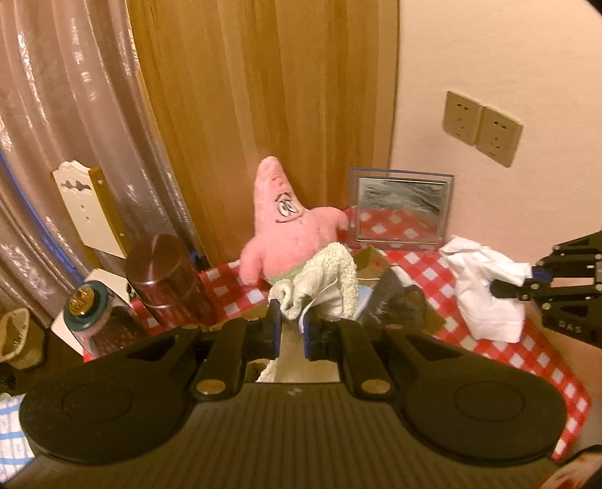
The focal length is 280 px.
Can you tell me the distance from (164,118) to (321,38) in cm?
29.9

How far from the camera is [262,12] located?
1.077 ft

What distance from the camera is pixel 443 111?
1.535ft

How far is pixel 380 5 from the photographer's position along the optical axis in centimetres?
39.1

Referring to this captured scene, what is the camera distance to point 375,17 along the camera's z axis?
40.6 centimetres

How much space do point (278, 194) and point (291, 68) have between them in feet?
0.752

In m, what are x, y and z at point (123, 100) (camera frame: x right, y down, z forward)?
(-0.727, -0.587, 0.933)

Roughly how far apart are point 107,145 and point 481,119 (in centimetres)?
134.0

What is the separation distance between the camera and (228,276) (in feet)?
1.929

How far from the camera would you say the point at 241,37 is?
1.132 ft

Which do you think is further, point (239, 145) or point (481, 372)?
point (239, 145)

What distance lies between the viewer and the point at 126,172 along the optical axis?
1124 mm

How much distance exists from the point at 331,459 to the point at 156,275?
385mm

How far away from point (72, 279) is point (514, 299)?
5.964 feet

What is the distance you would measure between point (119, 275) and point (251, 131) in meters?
1.068

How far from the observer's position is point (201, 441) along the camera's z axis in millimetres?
41

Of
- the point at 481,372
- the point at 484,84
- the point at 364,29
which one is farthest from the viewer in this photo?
the point at 364,29

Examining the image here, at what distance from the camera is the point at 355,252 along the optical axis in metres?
0.527

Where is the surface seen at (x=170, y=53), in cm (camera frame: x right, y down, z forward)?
(-17.9, -26.7, 31.1)

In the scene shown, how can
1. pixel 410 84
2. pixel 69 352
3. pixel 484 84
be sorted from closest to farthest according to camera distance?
pixel 484 84
pixel 410 84
pixel 69 352

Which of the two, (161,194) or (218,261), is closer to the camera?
(218,261)

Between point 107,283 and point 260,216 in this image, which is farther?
point 107,283

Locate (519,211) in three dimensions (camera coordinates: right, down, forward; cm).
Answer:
(41.6, -4.9, 39.4)
